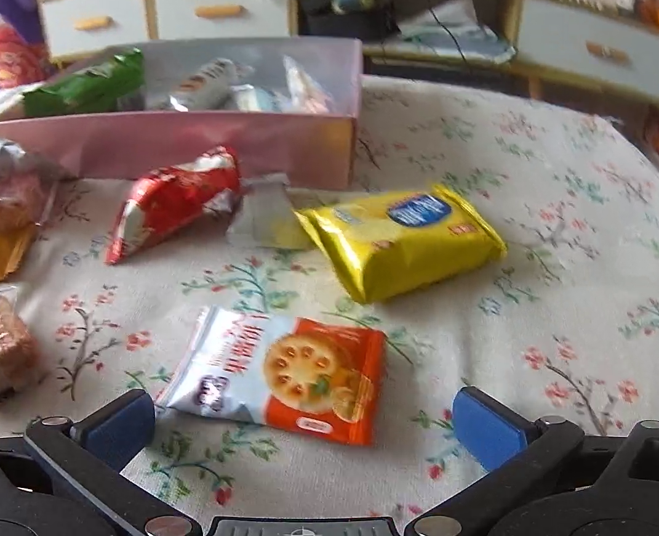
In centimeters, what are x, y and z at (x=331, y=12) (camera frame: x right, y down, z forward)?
(1.1, -59.0, 94.8)

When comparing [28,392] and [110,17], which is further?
[110,17]

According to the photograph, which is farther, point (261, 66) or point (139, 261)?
point (261, 66)

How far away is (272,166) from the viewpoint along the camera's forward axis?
0.820ft

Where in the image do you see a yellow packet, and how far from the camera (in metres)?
[402, 239], 0.186 metres

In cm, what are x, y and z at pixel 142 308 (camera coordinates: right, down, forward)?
(-7.8, 1.7, 18.1)

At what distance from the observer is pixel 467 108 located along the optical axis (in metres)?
0.370

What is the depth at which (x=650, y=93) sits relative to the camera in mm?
915

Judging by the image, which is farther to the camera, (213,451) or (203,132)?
(203,132)

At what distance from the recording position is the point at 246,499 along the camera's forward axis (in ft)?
0.400

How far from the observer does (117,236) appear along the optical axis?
0.678 ft

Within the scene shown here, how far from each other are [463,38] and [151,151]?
0.925m

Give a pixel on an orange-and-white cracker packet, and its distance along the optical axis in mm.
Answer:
[285, 375], 146 mm

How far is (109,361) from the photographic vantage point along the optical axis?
158mm

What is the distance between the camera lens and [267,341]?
6.24 inches

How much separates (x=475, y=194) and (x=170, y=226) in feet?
0.557

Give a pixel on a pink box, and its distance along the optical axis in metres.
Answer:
[181,141], 0.242 metres

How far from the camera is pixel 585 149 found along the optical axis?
0.326 m

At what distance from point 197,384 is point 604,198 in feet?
0.896

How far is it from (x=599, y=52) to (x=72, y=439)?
1.212m
